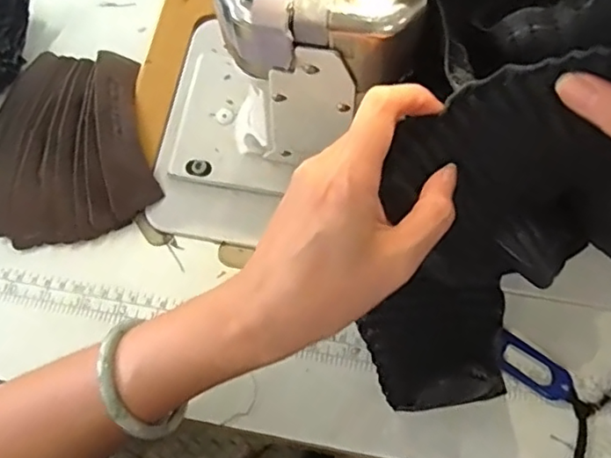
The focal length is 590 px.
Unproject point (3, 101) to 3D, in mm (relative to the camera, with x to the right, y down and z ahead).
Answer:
(-226, -95, 431)

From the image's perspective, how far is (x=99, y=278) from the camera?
39.9 centimetres

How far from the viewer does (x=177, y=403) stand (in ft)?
0.979

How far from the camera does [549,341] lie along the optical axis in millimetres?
383

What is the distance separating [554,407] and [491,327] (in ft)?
0.190

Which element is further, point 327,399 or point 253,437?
point 253,437

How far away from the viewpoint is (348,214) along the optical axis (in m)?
0.249

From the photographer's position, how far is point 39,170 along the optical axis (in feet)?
1.323

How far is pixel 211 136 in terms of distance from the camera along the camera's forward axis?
0.417 meters

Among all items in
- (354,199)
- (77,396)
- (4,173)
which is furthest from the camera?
(4,173)

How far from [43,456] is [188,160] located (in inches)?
7.81

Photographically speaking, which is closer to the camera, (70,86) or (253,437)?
(70,86)

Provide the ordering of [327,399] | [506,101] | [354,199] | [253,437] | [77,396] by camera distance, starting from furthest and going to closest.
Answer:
[253,437]
[327,399]
[77,396]
[506,101]
[354,199]

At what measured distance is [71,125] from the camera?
16.10 inches

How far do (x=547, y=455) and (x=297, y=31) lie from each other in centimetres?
28.2

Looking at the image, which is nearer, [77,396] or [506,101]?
[506,101]

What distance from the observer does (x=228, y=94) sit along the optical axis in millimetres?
426

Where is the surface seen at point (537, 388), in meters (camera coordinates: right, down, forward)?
(0.142, 0.097, 0.372)

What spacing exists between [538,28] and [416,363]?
8.26 inches

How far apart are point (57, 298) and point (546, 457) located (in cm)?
31.9

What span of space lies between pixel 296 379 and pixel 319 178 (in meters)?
0.167

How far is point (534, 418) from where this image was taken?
36.7cm

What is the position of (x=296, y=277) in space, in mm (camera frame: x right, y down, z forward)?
(-4, 21, 262)
